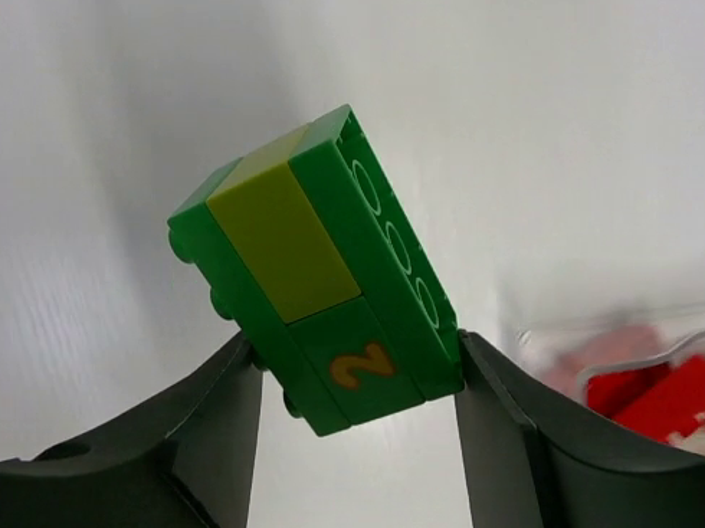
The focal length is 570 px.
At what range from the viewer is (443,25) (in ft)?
0.811

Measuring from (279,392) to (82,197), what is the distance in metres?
0.121

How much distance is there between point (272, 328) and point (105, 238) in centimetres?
15.2

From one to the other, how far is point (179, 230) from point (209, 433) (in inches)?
1.60

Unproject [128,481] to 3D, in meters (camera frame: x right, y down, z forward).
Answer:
(-0.025, 0.025, 0.064)

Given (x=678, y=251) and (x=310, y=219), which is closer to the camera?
(x=310, y=219)

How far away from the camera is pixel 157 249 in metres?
0.247

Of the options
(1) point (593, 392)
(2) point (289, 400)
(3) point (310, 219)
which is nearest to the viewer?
(3) point (310, 219)

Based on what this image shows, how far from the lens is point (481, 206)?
26.2 centimetres

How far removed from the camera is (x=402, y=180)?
256 millimetres

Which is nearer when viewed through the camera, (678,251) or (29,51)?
(29,51)

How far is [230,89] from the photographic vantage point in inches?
9.45

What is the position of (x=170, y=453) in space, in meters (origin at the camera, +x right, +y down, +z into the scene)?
(-0.025, 0.026, 0.077)

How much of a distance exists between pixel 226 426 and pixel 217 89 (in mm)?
172

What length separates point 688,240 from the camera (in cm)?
27.9

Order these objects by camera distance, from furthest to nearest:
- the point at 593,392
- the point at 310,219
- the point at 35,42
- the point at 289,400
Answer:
the point at 593,392, the point at 35,42, the point at 289,400, the point at 310,219

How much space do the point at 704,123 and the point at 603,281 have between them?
92 millimetres

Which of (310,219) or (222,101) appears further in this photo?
(222,101)

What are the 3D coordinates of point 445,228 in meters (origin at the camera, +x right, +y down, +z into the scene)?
(0.043, -0.017, 0.262)

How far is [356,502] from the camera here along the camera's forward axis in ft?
0.911

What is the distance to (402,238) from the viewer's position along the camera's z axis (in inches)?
5.39

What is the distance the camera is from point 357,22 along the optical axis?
0.795 feet

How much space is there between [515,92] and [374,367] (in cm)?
18.0
